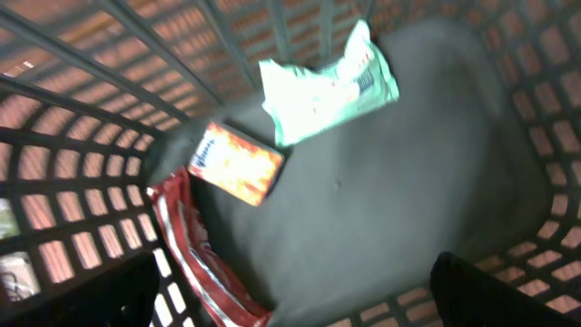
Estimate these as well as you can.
Q1. Could a parallel gripper set to 3 cm close around the narrow orange-red foil snack packet at (232, 163)? True or false?
A1. false

Q2. Tell me the distance from the camera to the narrow orange-red foil snack packet at (232, 163). (Unit: cm) A rough figure will do. Digits only.
A2. 27

Q3. how long is the narrow orange-red foil snack packet at (232, 163)
(Unit: cm) A rough figure will do. Digits only.
A3. 8

Q4. Judging from the image, how far is the pale green packet at (313, 99) from the narrow orange-red foil snack packet at (232, 163)? (Unit: cm) A rough figure will do. Digits only.
A4. 9

Q5. What depth does the camera see the pale green packet at (313, 99) at? (Unit: cm) A rough figure will do. Digits only.
A5. 26

